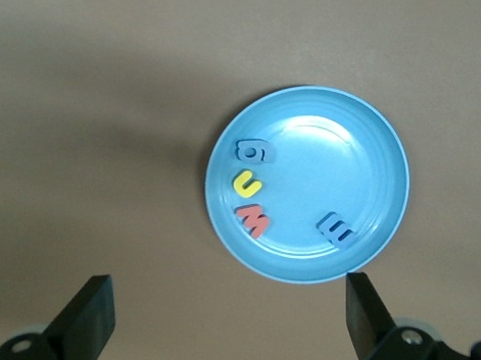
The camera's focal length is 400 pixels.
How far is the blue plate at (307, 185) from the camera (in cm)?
37.9
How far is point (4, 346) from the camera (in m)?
0.102
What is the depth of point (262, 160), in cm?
38.5
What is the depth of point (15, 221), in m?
0.392
